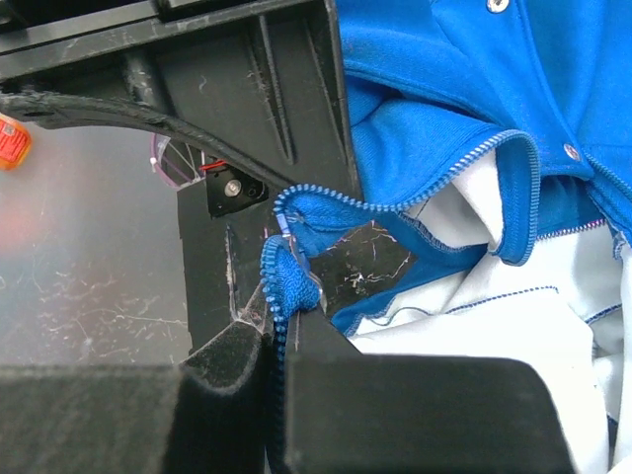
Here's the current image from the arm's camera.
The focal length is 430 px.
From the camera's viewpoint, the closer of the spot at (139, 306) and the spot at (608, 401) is the spot at (608, 401).
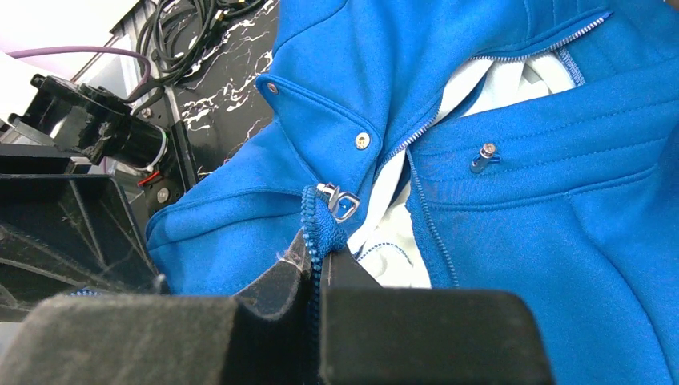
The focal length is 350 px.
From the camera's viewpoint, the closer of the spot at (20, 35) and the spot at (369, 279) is the spot at (369, 279).
